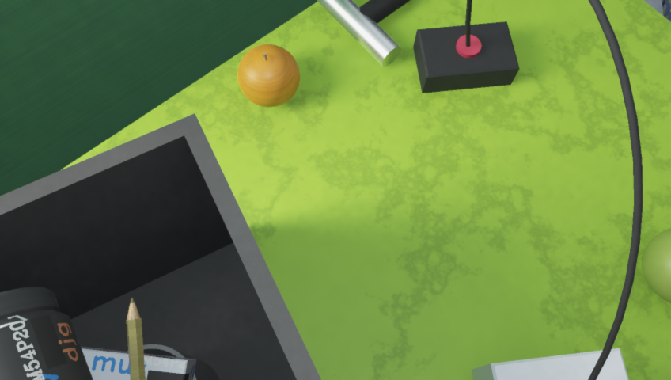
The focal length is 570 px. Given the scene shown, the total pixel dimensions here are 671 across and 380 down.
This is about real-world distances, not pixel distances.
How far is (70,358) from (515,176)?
0.420m

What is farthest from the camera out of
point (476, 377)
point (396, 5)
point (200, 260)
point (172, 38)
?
point (172, 38)

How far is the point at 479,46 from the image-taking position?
572 mm

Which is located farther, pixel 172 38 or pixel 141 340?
pixel 172 38

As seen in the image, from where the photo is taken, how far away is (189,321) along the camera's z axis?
50.8 centimetres

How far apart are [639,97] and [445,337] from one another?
32.8cm

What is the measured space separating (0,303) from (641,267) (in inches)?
20.29

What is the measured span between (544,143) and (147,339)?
1.386ft

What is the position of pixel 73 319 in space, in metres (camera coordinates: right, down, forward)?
(-0.233, 0.115, 0.508)

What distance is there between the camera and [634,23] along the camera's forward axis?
2.071 feet

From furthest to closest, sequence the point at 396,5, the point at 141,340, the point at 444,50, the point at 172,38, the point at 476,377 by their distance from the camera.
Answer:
the point at 172,38, the point at 396,5, the point at 444,50, the point at 476,377, the point at 141,340

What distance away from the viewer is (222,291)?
51.8 centimetres

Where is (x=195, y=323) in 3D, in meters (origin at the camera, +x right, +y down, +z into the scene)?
(-0.124, 0.118, 0.508)

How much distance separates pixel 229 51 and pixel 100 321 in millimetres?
571

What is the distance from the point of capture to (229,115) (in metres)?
0.586

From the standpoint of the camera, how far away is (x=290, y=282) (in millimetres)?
525

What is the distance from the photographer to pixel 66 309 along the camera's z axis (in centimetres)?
48.2

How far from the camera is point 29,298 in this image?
31.9 centimetres

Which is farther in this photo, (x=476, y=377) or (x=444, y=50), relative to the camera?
(x=444, y=50)

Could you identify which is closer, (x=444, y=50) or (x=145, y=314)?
(x=145, y=314)

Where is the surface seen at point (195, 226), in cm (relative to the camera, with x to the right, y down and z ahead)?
(-11.2, 2.9, 45.8)

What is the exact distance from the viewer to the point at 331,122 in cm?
58.4

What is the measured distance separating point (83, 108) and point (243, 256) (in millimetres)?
629
